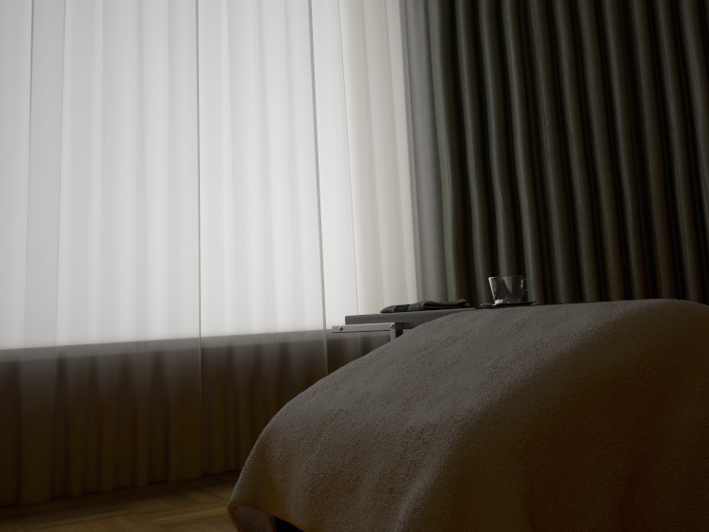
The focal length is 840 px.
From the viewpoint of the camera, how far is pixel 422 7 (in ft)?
11.1

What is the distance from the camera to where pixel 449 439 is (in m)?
1.10

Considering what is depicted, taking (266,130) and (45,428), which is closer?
(45,428)

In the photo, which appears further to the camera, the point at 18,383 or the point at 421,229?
the point at 421,229

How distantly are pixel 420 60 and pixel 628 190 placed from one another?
978 millimetres

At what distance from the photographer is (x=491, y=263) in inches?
127

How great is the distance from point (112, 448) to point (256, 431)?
483 mm

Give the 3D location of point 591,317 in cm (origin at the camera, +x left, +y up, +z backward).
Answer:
(-37, -8, -130)

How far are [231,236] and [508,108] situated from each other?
1205 mm

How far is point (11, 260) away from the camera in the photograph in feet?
8.46

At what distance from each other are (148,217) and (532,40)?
1606 mm

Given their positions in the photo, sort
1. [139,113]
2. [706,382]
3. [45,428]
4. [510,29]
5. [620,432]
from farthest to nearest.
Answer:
[510,29]
[139,113]
[45,428]
[706,382]
[620,432]

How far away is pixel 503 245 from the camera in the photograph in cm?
316

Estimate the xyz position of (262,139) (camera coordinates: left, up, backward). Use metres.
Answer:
(0.33, 0.45, -2.97)

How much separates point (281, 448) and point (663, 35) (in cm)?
238

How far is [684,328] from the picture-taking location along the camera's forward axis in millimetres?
1278

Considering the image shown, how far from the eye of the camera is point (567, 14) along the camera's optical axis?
3.14 m

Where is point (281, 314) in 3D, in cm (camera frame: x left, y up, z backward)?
(26, -17, -300)

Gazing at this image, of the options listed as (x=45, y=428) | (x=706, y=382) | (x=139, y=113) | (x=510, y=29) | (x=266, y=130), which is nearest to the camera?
(x=706, y=382)

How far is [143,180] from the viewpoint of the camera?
2.74 metres

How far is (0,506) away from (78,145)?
1.14 metres

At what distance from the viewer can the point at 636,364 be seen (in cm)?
121

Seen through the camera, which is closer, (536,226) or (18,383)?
(18,383)
